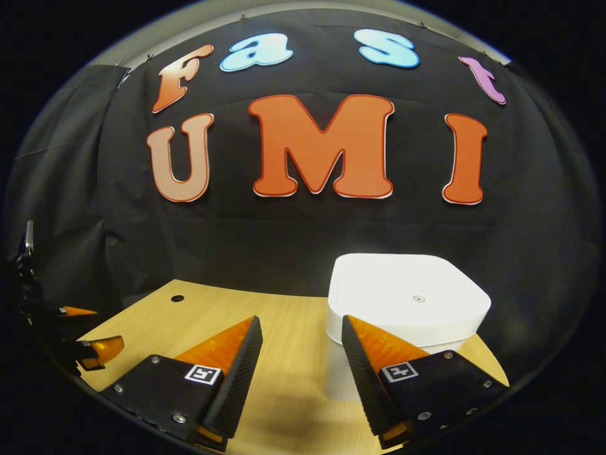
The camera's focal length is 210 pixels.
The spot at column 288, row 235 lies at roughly 558 millimetres from the camera.
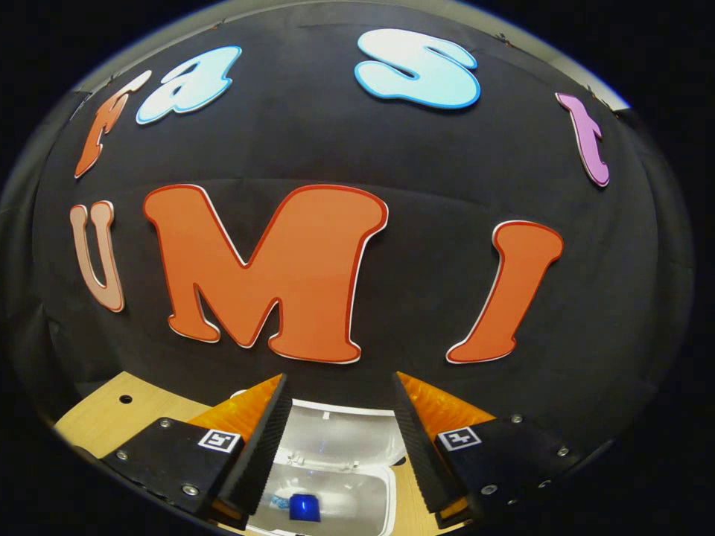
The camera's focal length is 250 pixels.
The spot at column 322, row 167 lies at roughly 257 millimetres from the camera.
